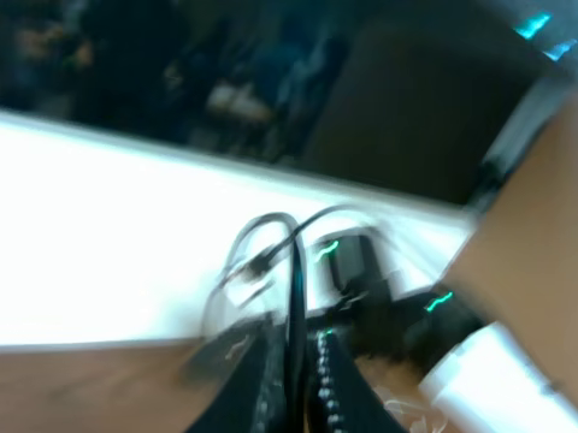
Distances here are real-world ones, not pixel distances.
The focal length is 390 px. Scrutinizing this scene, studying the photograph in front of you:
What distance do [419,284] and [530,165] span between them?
403 mm

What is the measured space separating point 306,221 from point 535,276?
1.812 feet

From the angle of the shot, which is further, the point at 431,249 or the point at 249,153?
the point at 431,249

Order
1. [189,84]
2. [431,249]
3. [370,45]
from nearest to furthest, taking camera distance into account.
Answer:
1. [189,84]
2. [370,45]
3. [431,249]

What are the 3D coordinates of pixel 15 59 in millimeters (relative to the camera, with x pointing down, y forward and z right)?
(-210, 523, -365)

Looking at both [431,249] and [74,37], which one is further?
[431,249]

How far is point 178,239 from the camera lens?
2.204 ft

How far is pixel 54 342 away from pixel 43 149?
0.354m

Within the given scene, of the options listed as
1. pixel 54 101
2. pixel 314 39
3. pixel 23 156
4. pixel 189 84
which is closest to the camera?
pixel 23 156

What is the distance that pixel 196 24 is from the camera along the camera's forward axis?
0.583 metres

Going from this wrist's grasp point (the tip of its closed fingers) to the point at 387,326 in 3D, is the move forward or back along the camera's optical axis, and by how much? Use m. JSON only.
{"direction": "forward", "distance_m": 0.235}

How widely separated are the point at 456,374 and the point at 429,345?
0.094ft

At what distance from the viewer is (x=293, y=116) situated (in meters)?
0.722

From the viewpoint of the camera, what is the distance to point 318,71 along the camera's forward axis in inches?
27.50

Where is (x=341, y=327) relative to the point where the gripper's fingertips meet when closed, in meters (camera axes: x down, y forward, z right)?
(0.073, 0.279, 0.049)

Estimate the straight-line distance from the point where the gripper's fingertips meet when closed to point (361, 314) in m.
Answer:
0.286

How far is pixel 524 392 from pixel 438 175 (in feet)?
2.442

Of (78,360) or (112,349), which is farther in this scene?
(112,349)

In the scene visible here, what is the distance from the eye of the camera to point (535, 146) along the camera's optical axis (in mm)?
912

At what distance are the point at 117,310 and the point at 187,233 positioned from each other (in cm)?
19.1

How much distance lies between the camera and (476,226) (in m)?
1.014

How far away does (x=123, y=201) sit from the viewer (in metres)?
0.595

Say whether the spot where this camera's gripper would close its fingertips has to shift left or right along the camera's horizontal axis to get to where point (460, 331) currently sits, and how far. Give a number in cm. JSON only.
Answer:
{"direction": "right", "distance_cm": 13.9}

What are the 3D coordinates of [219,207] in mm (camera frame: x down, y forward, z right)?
(-15, 672, -118)

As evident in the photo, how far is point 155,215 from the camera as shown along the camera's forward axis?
632mm

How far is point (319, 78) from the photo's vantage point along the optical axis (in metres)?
0.706

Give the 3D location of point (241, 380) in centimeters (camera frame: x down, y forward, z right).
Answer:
(2.9, 6.9, -0.8)
